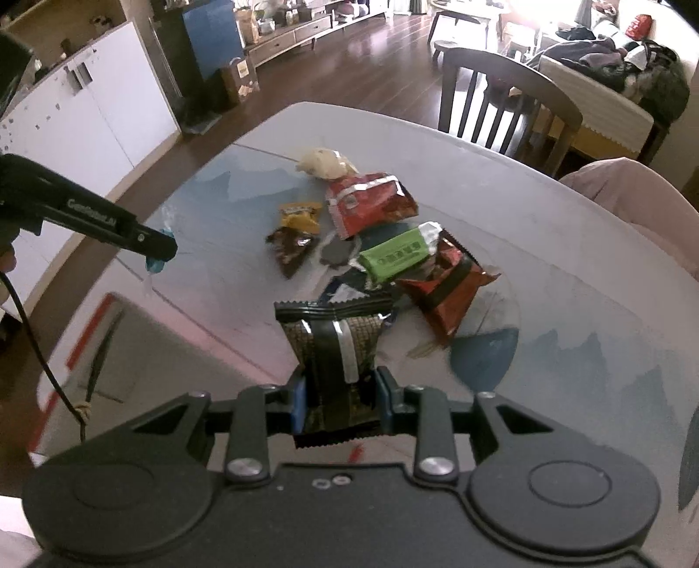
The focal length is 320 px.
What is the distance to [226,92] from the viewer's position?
1.944m

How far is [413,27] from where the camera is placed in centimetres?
291.0

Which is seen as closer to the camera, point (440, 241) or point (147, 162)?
point (440, 241)

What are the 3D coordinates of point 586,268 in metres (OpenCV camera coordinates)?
(0.340, -0.039, 0.361)

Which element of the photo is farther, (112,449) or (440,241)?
(440,241)

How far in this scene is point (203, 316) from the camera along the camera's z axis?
1.215 feet

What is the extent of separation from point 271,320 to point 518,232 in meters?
0.344

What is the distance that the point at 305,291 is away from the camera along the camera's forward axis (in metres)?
0.375

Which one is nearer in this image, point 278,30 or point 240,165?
point 240,165

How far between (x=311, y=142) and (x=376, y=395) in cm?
49.7

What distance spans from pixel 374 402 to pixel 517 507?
93 mm

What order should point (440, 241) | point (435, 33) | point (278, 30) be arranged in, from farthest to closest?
point (435, 33) > point (278, 30) > point (440, 241)

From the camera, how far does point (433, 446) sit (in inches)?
2.51

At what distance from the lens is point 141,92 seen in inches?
55.16

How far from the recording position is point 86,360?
25.2cm

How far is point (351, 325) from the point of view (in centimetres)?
13.5

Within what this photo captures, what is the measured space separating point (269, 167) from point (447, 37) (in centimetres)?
332.0

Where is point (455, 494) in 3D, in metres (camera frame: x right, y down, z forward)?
(0.020, 0.036, 0.049)

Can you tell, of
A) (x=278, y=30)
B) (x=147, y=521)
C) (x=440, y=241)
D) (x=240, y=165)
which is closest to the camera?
(x=147, y=521)

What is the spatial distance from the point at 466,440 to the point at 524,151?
1.923m

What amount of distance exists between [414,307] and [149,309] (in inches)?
13.36

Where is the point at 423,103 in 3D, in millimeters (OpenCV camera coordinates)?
(548, -1329, 1903)

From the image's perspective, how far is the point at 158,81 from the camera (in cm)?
145.9
